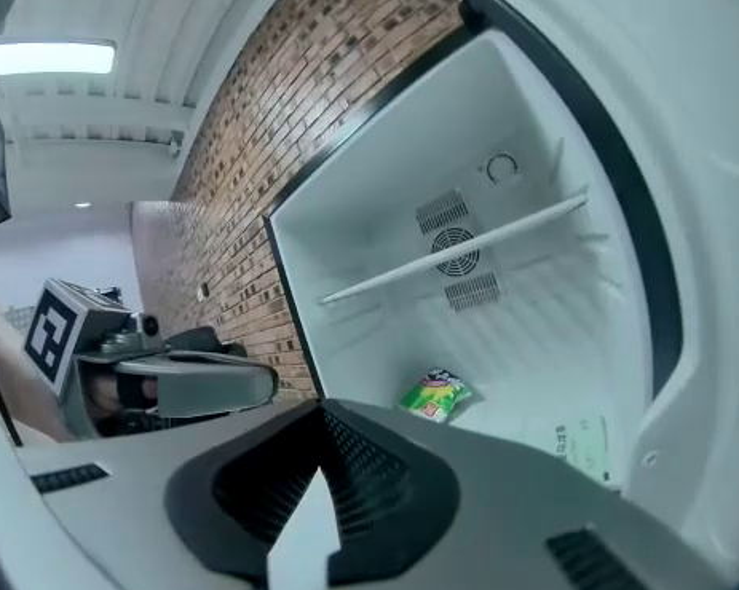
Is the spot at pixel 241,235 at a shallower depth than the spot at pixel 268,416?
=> No.
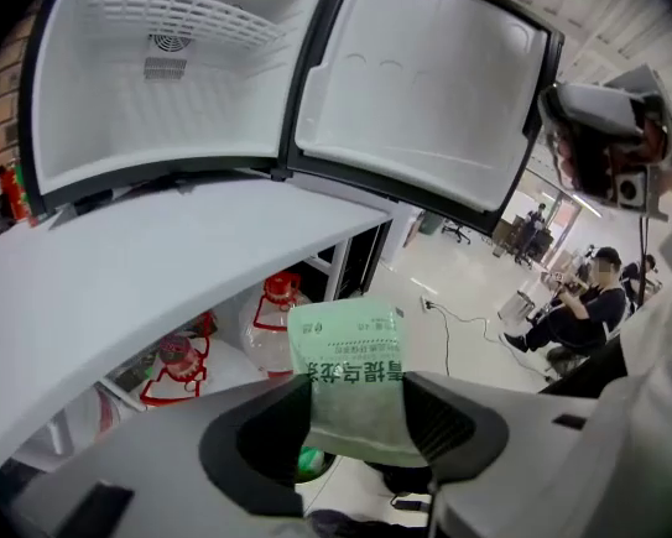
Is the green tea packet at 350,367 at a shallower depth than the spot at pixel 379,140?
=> Yes.
